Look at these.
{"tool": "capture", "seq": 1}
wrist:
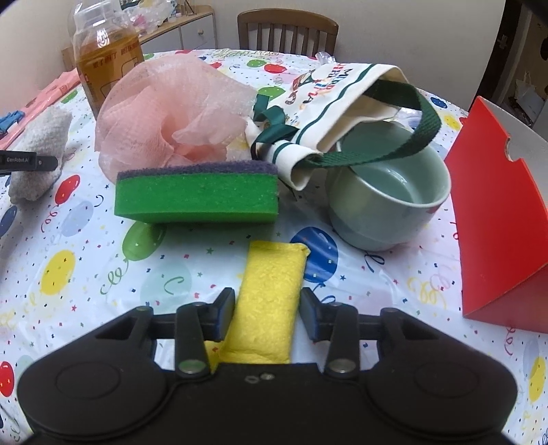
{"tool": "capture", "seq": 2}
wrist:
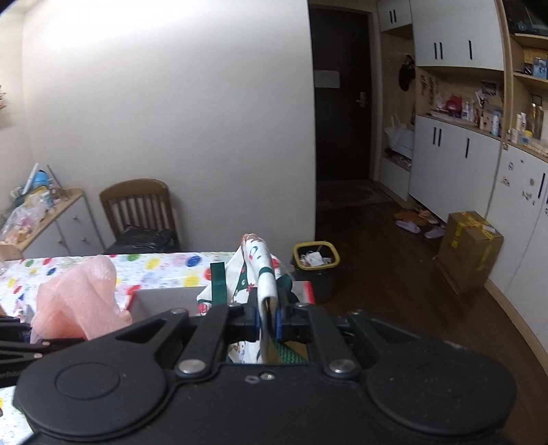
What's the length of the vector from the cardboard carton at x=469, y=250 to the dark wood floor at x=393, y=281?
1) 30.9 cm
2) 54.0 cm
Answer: 2)
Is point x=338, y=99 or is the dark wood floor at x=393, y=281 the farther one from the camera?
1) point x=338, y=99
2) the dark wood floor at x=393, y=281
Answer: 1)
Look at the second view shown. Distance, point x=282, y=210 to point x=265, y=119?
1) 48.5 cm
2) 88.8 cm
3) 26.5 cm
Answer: 1)
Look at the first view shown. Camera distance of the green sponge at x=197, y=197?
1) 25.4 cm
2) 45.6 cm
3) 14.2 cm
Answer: 3)
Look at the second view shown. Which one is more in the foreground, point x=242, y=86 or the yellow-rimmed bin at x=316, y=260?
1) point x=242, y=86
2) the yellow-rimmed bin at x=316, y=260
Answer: 1)
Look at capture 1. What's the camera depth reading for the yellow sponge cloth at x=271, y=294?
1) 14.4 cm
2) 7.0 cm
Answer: 1)
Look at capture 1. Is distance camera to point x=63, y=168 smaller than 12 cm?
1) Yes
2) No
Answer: 2)
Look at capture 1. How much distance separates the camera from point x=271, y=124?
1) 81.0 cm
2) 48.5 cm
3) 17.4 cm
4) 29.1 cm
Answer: 3)
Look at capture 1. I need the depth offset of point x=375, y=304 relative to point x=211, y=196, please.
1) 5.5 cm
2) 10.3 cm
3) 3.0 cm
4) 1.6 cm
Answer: 3)
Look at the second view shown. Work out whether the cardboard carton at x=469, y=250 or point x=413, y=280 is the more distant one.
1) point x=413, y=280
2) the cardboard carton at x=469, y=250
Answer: 1)
